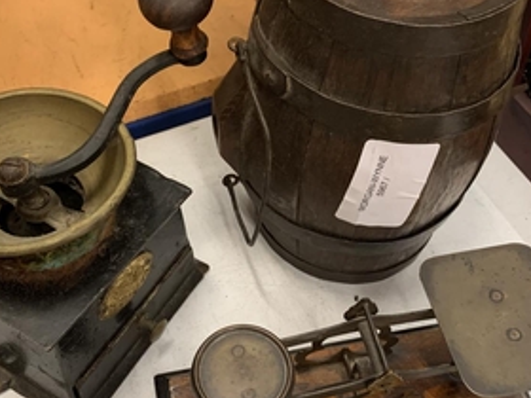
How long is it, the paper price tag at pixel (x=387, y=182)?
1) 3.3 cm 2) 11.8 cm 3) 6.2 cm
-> 3
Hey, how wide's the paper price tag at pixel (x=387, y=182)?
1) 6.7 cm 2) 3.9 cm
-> 2
